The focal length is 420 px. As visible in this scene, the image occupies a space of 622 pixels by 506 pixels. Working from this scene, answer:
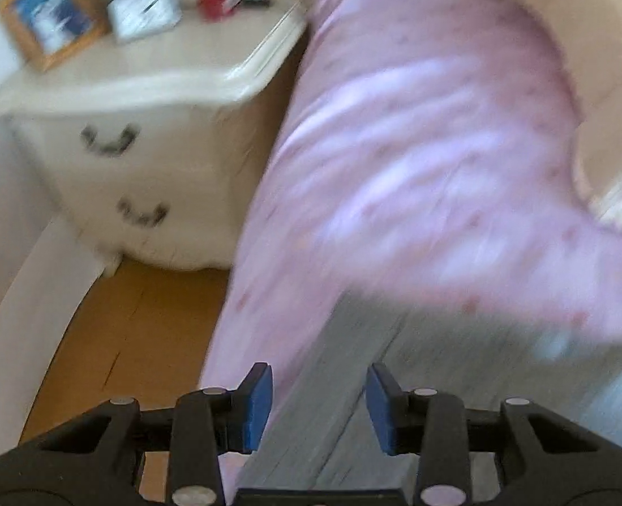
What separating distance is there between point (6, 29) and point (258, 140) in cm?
54.1

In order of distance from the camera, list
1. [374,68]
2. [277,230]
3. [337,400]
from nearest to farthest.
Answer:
[337,400]
[277,230]
[374,68]

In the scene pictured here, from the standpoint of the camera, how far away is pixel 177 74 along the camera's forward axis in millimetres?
482

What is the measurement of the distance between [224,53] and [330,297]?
38.9cm

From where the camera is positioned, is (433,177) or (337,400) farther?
(433,177)

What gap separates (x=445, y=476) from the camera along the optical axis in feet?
0.202

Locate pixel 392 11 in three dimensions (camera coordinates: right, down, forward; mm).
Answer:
(117, -356, 543)

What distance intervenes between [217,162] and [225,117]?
8.9 cm

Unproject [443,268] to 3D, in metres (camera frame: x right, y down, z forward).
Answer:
(0.092, 0.010, 0.284)

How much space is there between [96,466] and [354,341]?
0.176 m

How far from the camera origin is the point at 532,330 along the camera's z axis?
215 millimetres

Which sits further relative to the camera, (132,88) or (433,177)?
(132,88)

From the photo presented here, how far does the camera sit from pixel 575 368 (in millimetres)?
201

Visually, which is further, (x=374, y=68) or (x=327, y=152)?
(x=374, y=68)

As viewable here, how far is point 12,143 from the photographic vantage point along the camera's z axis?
64.7 centimetres

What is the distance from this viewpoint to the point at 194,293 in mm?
915

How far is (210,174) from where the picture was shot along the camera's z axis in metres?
0.619

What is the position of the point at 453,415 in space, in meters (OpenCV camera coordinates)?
(0.031, 0.035, 0.084)

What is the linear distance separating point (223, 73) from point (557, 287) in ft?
1.384

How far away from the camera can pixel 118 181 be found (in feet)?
2.240

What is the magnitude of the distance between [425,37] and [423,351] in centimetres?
45.5

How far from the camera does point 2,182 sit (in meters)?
0.645

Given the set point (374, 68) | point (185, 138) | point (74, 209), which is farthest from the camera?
point (74, 209)
